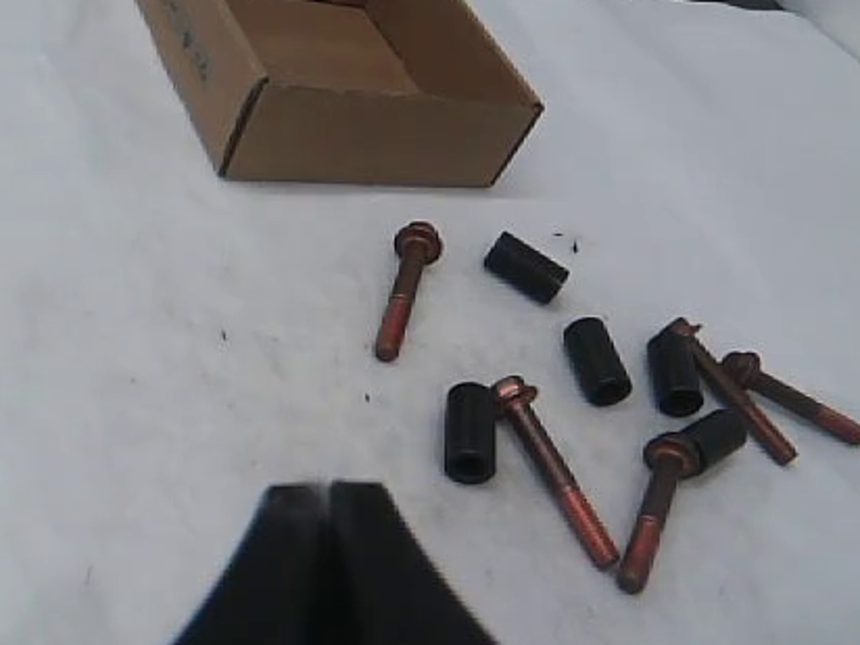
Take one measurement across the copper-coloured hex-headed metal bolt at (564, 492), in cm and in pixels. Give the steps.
Real span ≈ 7.3 cm
Edge pixels: (507, 379), (603, 569)
Span in the image = √((603 − 507)² + (569 − 379)²) = 213 px
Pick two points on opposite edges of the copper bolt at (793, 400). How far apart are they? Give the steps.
Real span ≈ 6.9 cm
Edge pixels: (726, 355), (858, 444)
Span in the image = √((858 − 726)² + (444 − 355)²) = 159 px
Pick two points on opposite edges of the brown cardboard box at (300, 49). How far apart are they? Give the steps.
Real span ≈ 18.3 cm
Edge pixels: (143, 14), (538, 102)
Span in the image = √((538 − 143)² + (102 − 14)²) = 405 px
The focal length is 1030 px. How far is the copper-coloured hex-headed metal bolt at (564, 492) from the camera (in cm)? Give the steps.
Depth = focal length × real span ÷ span in the image = 1030 × 7.3 ÷ 213 = 35.3 cm
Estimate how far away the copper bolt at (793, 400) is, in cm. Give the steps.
Depth = focal length × real span ÷ span in the image = 1030 × 6.9 ÷ 159 = 44.7 cm
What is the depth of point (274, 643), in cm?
8.3
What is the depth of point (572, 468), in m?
0.37
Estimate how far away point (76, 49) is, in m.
0.44
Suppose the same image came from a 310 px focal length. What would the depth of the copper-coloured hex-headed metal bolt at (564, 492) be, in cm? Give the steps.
Depth = focal length × real span ÷ span in the image = 310 × 7.3 ÷ 213 = 10.6 cm
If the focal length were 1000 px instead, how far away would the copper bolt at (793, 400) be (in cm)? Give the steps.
Depth = focal length × real span ÷ span in the image = 1000 × 6.9 ÷ 159 = 43.4 cm
